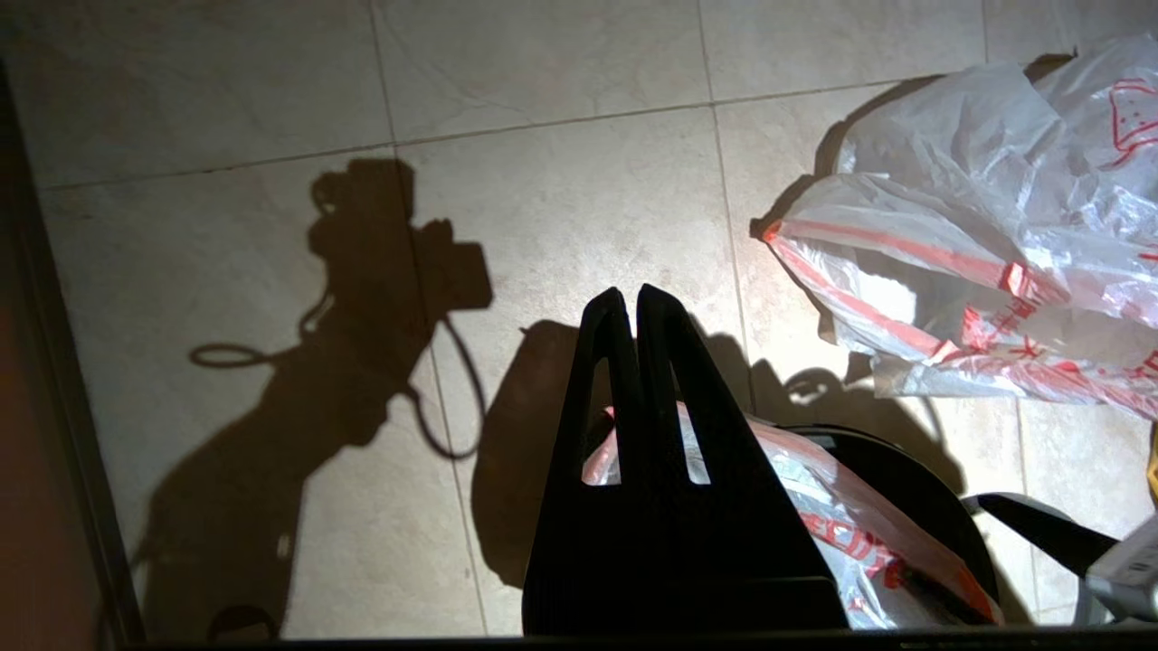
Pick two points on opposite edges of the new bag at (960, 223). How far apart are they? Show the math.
True span ≈ 29.8 cm
Opposite edges: (960, 71), (960, 396)
Span in the image = 396 − 71 = 325 px
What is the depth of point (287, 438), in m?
0.545
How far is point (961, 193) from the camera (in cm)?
43.5
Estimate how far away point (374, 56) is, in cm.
54.1
